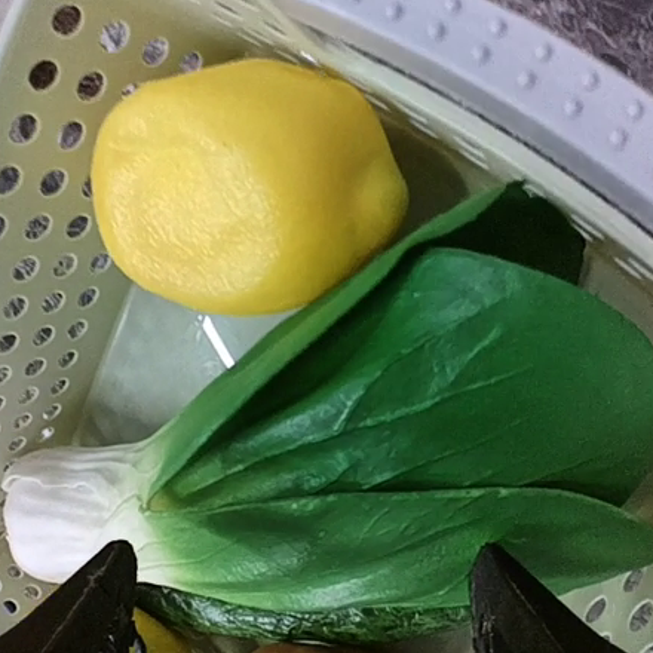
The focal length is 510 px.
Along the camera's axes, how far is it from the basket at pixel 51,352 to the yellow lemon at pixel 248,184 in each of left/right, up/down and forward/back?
8.3 centimeters to the right, 3.8 centimeters up, 7.9 centimeters back

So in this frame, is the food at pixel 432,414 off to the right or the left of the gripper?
Right

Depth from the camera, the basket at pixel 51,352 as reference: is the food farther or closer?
Closer

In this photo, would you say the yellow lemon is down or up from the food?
Up

